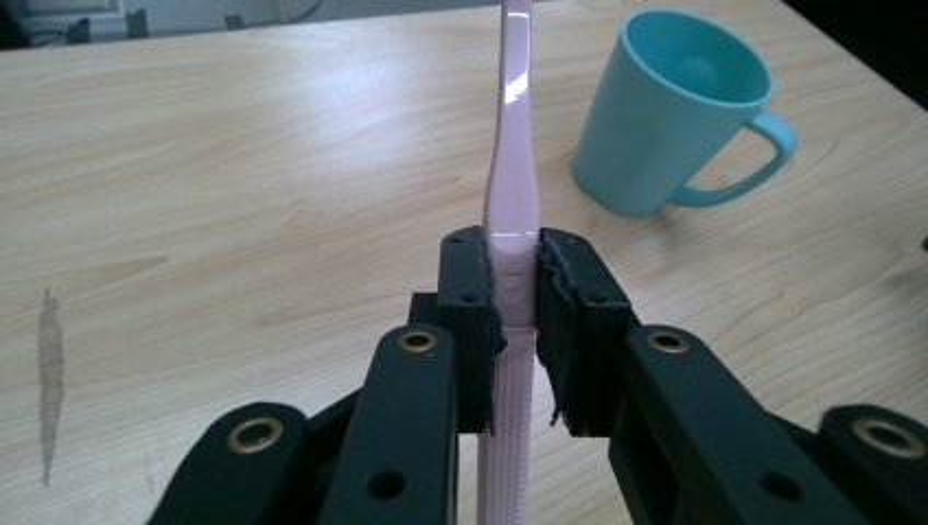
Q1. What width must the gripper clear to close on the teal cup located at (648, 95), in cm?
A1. About 10.7cm.

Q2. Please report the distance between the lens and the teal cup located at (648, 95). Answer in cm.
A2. Maybe 24.7cm.

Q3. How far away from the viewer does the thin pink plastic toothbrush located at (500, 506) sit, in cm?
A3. I'd estimate 10.3cm.

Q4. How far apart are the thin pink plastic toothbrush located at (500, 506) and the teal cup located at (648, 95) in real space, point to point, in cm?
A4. I'd say 22.0cm.

